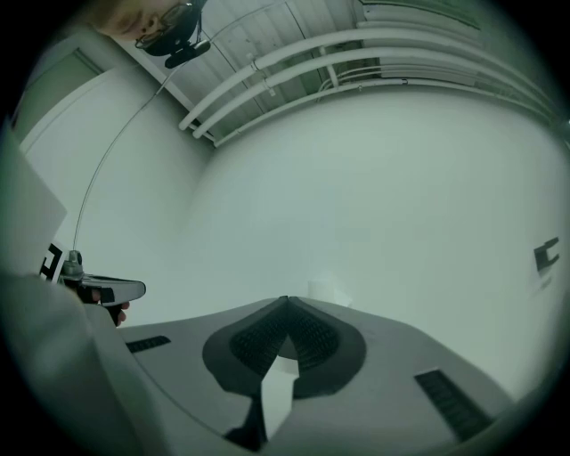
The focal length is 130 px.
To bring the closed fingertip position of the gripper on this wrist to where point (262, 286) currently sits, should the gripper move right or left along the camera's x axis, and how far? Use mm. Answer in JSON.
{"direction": "left", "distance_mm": 92}

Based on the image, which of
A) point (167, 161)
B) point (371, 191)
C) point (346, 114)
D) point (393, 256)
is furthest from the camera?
point (167, 161)

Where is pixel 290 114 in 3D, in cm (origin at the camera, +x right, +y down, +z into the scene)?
(3.9, -109.4, 108.3)

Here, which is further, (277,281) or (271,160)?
(271,160)

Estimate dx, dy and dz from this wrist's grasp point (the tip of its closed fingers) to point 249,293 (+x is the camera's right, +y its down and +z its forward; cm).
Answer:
(-14.9, 22.8, 41.9)

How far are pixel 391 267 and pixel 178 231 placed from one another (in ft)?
4.974

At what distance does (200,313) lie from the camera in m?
0.600

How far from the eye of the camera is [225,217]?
0.805 m

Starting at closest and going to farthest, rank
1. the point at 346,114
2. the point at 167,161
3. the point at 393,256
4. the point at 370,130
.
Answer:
the point at 393,256
the point at 370,130
the point at 346,114
the point at 167,161

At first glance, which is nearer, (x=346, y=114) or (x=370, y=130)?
(x=370, y=130)

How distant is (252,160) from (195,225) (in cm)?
68.4

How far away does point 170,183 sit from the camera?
102.5 cm

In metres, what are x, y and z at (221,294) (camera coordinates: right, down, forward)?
(-0.324, 0.334, 0.589)

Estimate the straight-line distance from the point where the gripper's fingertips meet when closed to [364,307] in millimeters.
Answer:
387

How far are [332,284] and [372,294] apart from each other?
13.0cm

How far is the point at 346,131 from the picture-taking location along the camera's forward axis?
2.214ft

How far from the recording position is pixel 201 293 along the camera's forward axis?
2.131 feet

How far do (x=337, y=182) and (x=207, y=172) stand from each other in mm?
1417

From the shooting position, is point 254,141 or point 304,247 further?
point 254,141

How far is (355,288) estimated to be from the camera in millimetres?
374

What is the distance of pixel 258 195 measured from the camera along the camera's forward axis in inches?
29.44

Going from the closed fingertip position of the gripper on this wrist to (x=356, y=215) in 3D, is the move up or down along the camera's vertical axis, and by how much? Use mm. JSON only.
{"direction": "up", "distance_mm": 94}

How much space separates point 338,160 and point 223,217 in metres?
0.751

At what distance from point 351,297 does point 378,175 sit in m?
0.487

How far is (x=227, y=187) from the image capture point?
3.122ft

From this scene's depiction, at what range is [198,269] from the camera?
0.737 meters

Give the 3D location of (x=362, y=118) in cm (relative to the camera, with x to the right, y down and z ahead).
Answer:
(49.3, -70.9, 67.2)
